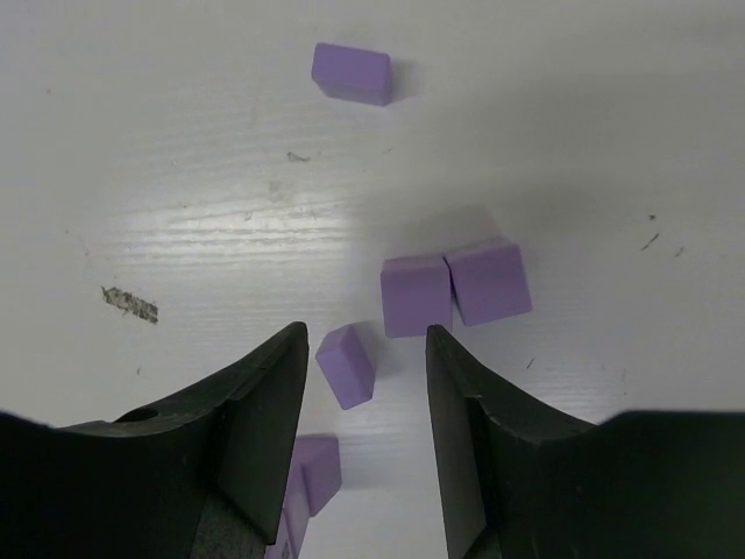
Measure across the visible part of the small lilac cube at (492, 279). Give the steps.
Real size ~ 3.0 cm
Edges: (454, 288), (524, 272)
Size in pixels = sqrt((524 - 454)**2 + (288 - 272)**2) = 72 px
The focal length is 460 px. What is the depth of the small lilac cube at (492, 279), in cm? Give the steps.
Depth = focal length * real size / size in pixels = 460 * 3.0 / 72 = 19.2 cm
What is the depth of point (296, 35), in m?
0.20
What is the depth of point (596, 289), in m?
0.22
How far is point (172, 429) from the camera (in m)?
0.06
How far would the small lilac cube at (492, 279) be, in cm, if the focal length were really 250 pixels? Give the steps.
Depth = focal length * real size / size in pixels = 250 * 3.0 / 72 = 10.4 cm
